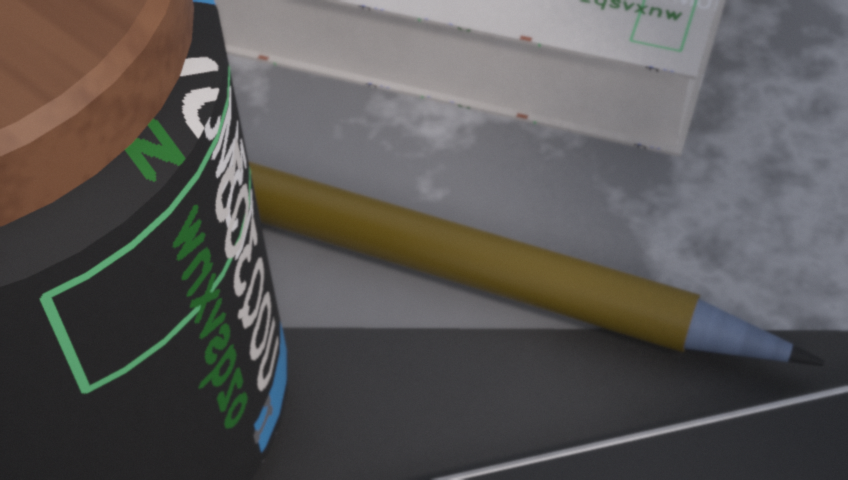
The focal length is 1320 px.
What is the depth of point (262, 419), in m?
0.24
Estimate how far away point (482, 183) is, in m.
0.29
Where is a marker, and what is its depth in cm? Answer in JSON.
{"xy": [511, 268], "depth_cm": 26.4}
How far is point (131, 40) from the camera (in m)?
0.16
